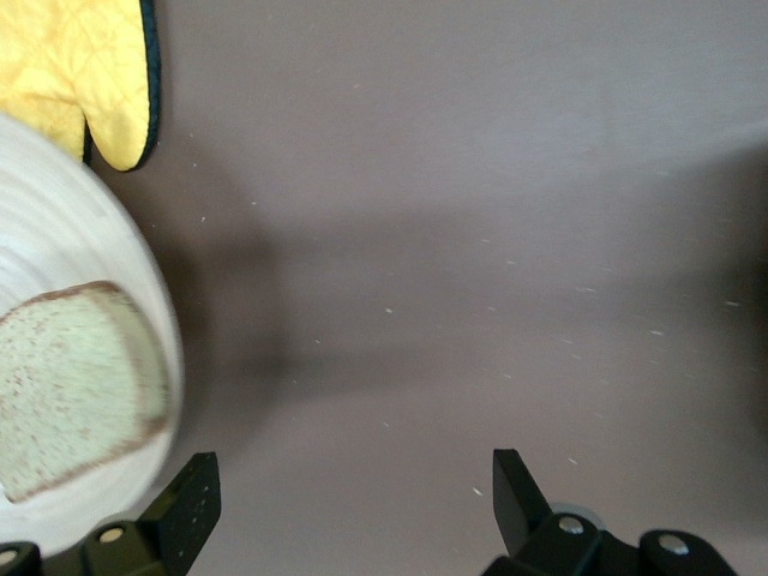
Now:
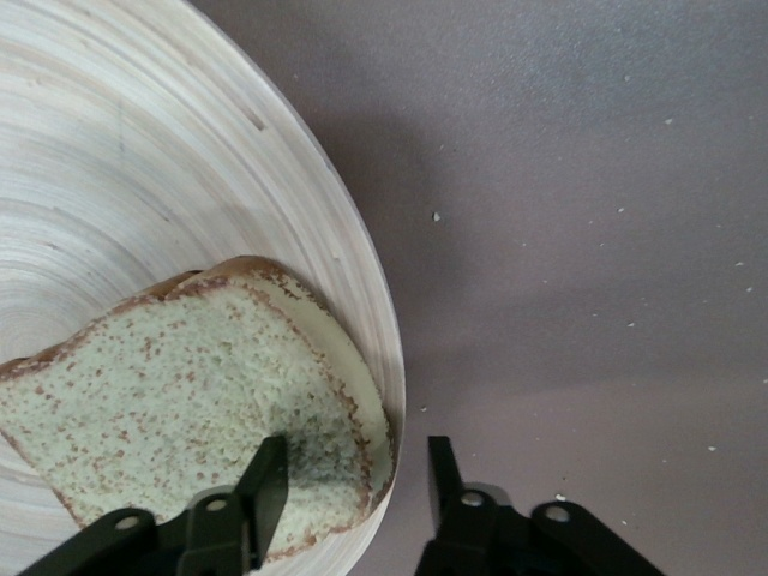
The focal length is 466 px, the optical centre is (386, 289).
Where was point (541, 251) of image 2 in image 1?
[448, 329]
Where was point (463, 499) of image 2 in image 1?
on the gripper
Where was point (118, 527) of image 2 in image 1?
on the gripper
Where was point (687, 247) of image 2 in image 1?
[533, 329]
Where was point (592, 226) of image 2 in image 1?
[476, 316]
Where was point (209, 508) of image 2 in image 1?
on the gripper
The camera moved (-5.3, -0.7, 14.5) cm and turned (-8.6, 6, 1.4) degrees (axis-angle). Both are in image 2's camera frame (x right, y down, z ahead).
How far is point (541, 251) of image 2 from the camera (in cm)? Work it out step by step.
Match in image 1: (448, 329)
Lens distortion: small
Without the rotation = (448, 329) rotated by (8.6, -6, -1.4) degrees = (399, 258)
Parallax in x = 399 − 541 = -142 px
Pixels from centre = 399 − 386 = 13 px
Depth = (focal length × move right − pixels from centre × move ahead) / parallax = (466 × (-5.3) − 13 × 14.5) / (-142) = (-2469.8 − 188.5) / (-142) = -2658.3 / (-142) = 18.7 cm
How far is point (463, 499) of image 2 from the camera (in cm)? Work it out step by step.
Match in image 1: it moves with the camera, so can't triangulate
Estimated depth ≈ 11.4 cm
